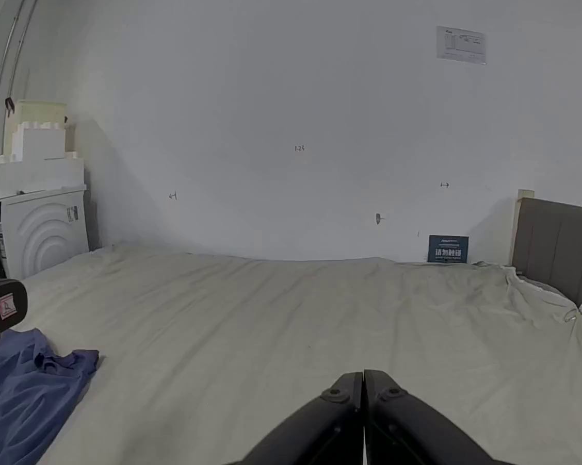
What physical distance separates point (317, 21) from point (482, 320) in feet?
4.26

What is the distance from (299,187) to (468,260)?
0.79 meters

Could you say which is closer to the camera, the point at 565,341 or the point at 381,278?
the point at 565,341

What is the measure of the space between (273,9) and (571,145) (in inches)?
59.26

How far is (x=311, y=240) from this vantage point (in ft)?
4.08

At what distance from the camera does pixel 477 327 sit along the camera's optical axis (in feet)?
1.76

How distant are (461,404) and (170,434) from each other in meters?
0.44

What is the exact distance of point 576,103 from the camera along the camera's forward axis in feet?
2.61

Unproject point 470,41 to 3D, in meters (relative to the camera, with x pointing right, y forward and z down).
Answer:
(0.694, 0.910, -0.841)

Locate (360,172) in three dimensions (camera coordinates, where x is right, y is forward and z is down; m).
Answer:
(0.274, 1.143, -0.245)

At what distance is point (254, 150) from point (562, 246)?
1207 mm

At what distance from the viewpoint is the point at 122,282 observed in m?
0.94

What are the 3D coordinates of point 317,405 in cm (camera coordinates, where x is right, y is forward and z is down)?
(0.5, 7.8, 5.1)

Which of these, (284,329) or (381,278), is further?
(381,278)

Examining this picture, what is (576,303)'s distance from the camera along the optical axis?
485 millimetres

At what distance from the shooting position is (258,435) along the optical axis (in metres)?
0.35

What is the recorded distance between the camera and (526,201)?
84.5 cm

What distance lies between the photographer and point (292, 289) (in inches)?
34.43

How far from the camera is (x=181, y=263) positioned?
45.91 inches

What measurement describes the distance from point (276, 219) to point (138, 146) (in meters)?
0.87
